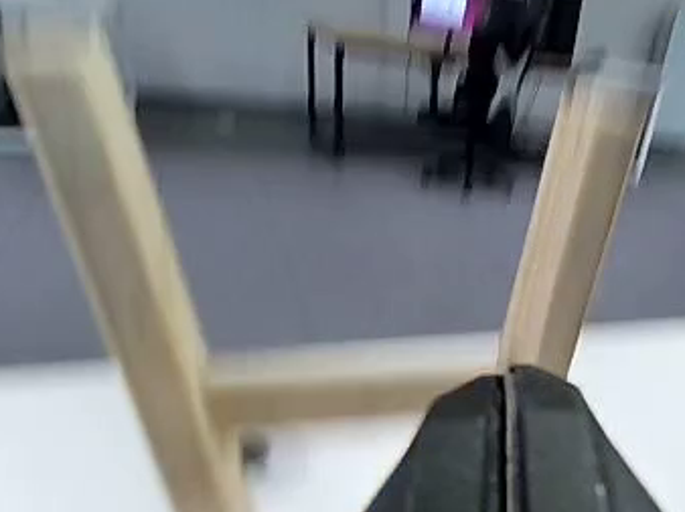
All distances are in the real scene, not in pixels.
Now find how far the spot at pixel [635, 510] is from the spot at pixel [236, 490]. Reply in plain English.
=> About 17.5 cm, straight-line.
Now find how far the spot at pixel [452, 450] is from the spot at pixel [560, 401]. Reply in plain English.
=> About 1.5 cm, straight-line.
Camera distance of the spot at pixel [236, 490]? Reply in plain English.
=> Depth: 20.8 cm.
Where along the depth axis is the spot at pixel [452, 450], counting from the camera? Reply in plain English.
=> Maybe 6.8 cm.
